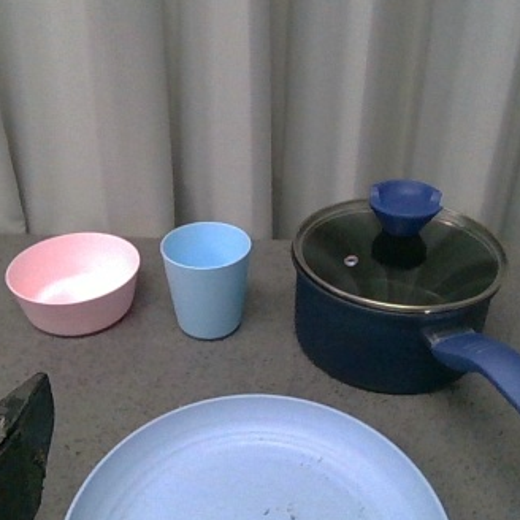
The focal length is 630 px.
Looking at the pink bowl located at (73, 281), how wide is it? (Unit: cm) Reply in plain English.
The pink bowl located at (73, 281) is approximately 11.4cm in width.
